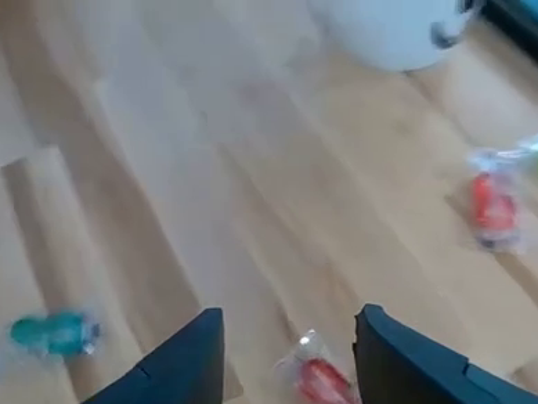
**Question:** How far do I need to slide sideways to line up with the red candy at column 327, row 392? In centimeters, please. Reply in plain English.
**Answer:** With respect to the gripper tips, the lateral displacement of the red candy at column 327, row 392 is 3.2 cm right.

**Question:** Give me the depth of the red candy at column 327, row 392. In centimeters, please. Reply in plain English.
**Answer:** The image puts the red candy at column 327, row 392 at a depth of 25.2 cm.

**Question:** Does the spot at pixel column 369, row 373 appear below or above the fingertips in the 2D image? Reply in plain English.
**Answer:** The spot at pixel column 369, row 373 appears below the fingertips in the 2D image.

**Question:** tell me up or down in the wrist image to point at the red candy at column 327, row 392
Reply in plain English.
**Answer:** For the jaws to point directly at the red candy at column 327, row 392, the camera frame direction is down.

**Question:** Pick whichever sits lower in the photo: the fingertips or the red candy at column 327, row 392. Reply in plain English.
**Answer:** In the photo, the red candy at column 327, row 392 appears lower than the fingertips.

